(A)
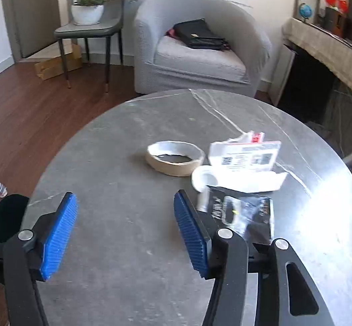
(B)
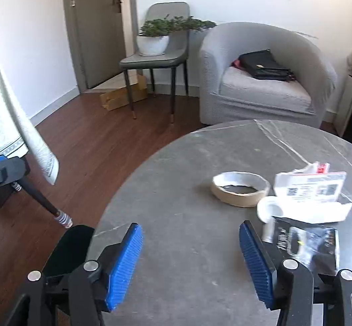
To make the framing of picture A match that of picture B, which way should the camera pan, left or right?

Left.

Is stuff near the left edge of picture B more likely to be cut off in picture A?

Yes.

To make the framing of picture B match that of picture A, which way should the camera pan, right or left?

Right.

